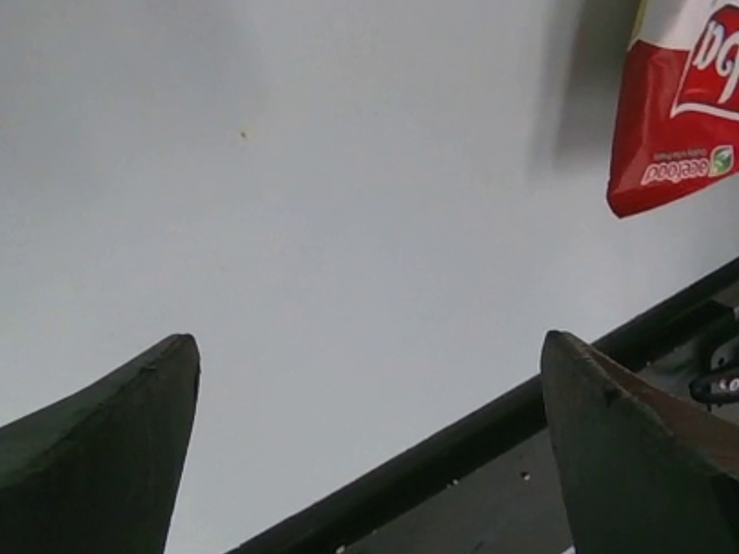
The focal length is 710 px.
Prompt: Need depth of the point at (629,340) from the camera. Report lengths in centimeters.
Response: 46.0 cm.

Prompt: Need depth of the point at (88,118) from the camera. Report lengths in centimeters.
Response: 26.2 cm.

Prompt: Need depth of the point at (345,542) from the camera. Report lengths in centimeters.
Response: 41.1 cm.

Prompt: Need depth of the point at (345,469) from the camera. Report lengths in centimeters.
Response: 38.8 cm.

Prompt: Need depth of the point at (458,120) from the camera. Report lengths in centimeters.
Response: 33.3 cm.

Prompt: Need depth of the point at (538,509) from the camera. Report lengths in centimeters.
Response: 47.3 cm.

